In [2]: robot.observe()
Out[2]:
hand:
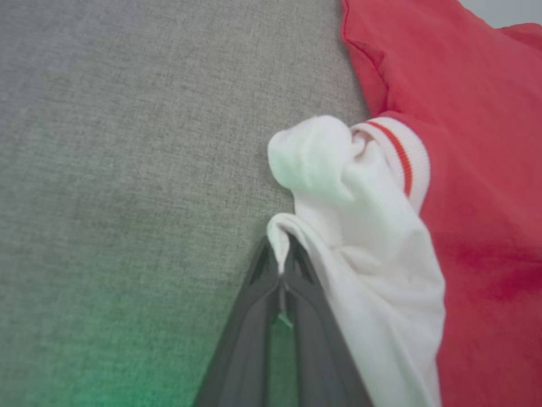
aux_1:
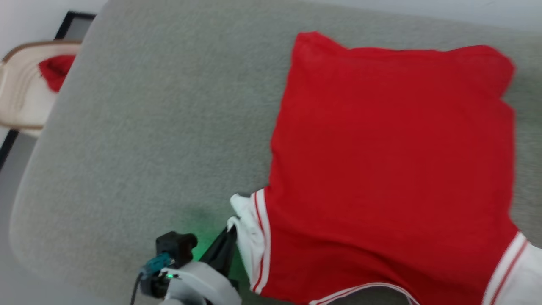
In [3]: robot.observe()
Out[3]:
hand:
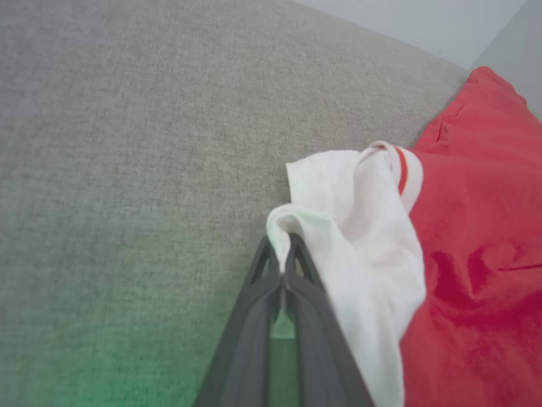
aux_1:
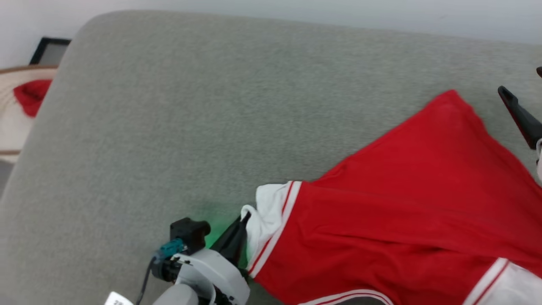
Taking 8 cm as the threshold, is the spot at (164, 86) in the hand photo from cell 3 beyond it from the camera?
yes
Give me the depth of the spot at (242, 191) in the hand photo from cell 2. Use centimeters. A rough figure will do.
10
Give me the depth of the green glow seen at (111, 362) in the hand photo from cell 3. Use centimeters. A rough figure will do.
8
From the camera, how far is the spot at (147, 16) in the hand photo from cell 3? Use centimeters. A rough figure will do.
15
